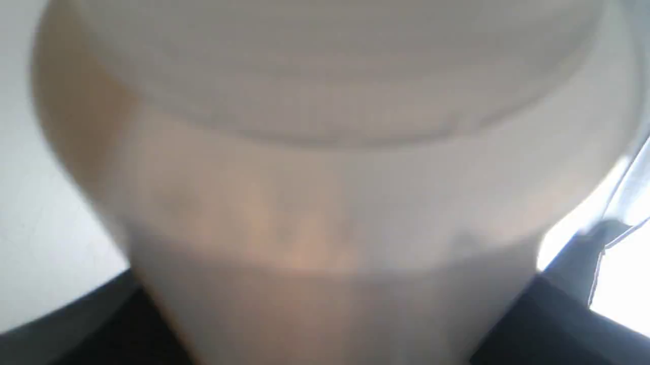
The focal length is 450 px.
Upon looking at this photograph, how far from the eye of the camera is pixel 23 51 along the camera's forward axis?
0.244 metres

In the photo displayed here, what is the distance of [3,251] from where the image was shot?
0.826 ft

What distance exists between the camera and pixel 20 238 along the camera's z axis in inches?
10.23

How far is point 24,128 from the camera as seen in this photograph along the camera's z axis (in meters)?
0.254

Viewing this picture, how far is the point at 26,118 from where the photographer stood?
25.4 cm

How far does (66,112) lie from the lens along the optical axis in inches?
9.90

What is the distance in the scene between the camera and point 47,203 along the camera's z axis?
0.900 ft
